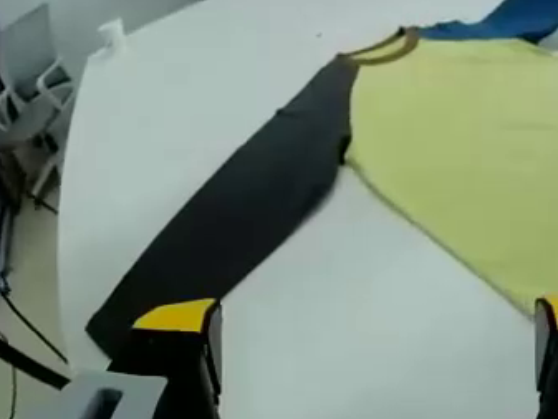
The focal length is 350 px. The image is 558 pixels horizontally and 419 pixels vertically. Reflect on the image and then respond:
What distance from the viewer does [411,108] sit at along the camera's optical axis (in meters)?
0.358

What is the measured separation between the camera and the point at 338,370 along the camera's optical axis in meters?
0.219

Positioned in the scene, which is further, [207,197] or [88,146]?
[88,146]

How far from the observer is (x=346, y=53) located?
0.470 meters

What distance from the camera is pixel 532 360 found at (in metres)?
0.173

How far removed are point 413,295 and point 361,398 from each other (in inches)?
3.30

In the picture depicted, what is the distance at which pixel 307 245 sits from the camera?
29.0 centimetres

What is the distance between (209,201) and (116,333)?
0.529 ft

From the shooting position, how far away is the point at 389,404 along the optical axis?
0.636ft

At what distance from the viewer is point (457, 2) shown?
0.539 metres

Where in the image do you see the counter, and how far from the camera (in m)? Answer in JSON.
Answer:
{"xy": [262, 328], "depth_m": 0.254}

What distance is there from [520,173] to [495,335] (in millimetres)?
159

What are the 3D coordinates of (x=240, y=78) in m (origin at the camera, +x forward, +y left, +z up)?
(0.506, 0.064, 0.191)

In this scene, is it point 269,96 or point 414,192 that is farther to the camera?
point 269,96

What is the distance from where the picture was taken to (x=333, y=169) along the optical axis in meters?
0.323

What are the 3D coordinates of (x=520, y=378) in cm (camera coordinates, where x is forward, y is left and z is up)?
(17.0, -14.2, -12.0)

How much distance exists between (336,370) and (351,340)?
0.024m

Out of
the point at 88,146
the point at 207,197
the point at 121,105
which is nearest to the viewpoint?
the point at 207,197
